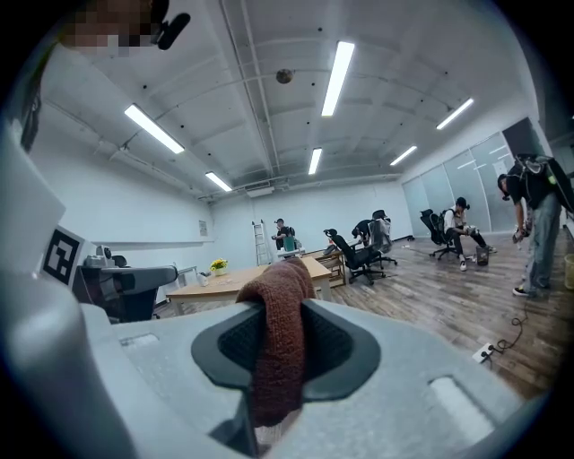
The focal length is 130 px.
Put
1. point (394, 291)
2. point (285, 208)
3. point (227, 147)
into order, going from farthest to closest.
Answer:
point (285, 208) > point (227, 147) > point (394, 291)

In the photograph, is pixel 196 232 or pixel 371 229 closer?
pixel 371 229

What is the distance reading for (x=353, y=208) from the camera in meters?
4.84

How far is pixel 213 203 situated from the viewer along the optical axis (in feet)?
16.54

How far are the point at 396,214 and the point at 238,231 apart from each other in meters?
6.42

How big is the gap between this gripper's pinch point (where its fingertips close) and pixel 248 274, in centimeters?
116.9

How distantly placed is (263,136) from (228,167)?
57.51 inches

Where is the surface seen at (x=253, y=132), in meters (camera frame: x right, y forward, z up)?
(-0.741, 2.397, 2.055)

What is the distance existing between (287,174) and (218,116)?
9.568 ft

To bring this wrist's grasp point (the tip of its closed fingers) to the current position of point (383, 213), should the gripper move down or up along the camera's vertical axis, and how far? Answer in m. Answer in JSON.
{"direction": "up", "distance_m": 0.409}

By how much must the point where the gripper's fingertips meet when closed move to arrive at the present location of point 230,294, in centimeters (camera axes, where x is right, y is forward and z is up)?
(-35.3, 63.7, -33.4)

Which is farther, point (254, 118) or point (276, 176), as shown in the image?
point (276, 176)

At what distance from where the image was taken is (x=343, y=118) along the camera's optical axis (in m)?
2.72

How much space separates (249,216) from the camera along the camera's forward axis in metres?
4.93

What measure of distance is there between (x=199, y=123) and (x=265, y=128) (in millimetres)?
1383

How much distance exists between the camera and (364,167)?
14.878 ft

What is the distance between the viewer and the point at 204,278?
95.9 centimetres

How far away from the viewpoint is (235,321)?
69 millimetres

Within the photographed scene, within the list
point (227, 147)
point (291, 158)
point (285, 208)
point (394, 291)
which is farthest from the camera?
point (285, 208)

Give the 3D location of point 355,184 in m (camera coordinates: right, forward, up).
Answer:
(2.664, 4.951, 1.880)

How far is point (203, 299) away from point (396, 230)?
20.837 feet

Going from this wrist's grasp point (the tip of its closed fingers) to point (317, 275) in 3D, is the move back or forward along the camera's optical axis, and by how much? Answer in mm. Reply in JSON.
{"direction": "forward", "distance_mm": 661}

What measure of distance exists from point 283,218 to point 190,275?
3574 mm

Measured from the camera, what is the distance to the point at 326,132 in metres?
3.19

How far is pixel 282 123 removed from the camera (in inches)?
104.26

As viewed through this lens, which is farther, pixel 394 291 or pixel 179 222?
pixel 179 222

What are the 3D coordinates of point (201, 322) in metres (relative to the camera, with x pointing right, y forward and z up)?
(-0.050, 0.061, -0.052)
